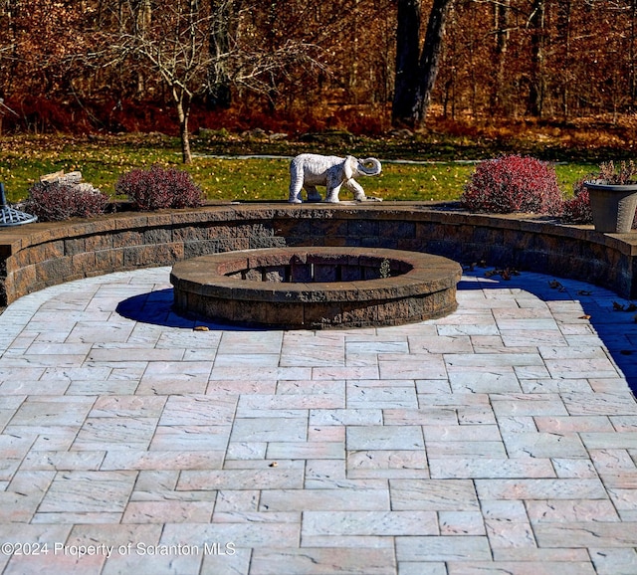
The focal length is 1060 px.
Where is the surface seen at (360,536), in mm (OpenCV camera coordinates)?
(220, 1297, 5535)

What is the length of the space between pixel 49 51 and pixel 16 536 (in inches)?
823

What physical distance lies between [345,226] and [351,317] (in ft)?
12.2

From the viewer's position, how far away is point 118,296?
36.2ft

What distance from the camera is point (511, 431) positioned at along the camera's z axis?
7.05 metres

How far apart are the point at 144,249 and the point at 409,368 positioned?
5.06 meters

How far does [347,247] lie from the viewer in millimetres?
11992

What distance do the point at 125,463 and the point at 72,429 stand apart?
771 mm

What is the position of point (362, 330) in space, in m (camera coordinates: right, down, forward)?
(0.40, 0.39, 9.55)

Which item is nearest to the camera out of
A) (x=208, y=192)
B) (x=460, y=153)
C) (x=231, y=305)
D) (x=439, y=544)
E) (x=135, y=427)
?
(x=439, y=544)

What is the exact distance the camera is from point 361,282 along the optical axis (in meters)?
9.88

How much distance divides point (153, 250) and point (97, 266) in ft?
2.61

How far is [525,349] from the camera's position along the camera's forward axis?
899cm

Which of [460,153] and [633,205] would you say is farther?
[460,153]

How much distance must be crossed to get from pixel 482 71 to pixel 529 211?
1892cm

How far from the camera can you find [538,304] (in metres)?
10.6

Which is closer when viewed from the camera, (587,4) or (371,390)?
(371,390)

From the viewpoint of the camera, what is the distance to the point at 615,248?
10.8 metres

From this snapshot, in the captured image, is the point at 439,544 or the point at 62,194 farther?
the point at 62,194

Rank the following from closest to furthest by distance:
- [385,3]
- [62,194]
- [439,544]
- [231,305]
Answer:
[439,544] → [231,305] → [62,194] → [385,3]

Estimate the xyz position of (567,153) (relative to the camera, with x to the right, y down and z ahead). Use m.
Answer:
(5.36, -2.88, 22.86)

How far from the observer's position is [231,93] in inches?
1184

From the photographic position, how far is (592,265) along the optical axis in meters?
11.5
